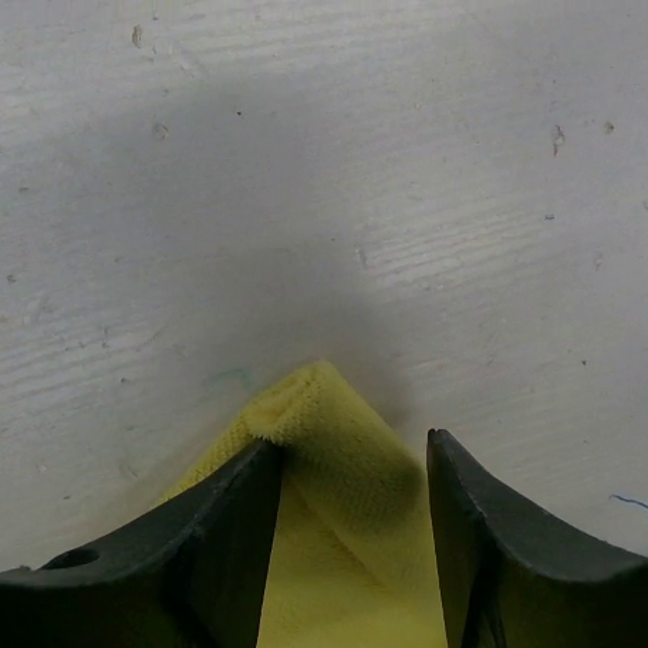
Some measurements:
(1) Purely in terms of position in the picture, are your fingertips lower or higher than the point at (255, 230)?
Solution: lower
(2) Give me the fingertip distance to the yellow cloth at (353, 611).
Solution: 0.071 m
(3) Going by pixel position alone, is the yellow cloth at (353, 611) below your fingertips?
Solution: yes
